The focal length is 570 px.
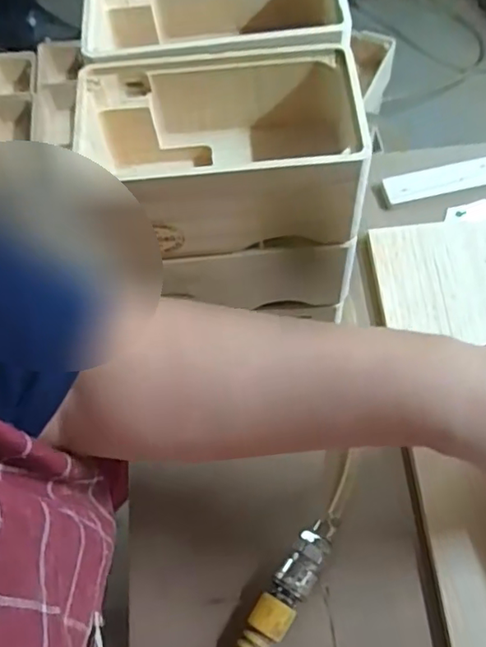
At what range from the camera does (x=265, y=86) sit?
11.62 inches

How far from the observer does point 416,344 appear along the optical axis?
0.800 ft

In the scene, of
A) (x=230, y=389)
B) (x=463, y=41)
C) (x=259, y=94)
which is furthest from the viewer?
(x=463, y=41)

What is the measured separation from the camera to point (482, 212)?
1.423 ft

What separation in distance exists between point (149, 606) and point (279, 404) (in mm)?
165

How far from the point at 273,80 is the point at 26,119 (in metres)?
0.641

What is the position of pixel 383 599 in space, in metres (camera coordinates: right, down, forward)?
(0.082, 0.162, 0.304)

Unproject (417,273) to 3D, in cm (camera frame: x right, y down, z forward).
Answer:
(12.4, -3.0, 40.2)

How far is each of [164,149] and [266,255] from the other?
7.7cm

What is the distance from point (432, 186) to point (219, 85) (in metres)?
0.216

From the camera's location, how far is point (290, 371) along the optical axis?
23.8 centimetres

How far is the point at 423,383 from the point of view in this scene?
9.26 inches

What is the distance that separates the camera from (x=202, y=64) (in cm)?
28.6

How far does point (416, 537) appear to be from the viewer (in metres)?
0.322

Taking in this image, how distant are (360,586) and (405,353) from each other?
0.156 m

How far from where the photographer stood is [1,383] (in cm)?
20.6

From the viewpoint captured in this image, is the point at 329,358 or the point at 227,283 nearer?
the point at 329,358

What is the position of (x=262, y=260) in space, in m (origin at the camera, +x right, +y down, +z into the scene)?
(0.011, -0.028, 0.298)

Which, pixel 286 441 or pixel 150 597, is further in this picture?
pixel 150 597

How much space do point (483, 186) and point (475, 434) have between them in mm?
271

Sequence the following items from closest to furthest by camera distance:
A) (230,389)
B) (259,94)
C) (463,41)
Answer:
(230,389)
(259,94)
(463,41)

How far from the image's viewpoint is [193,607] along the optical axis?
311 millimetres
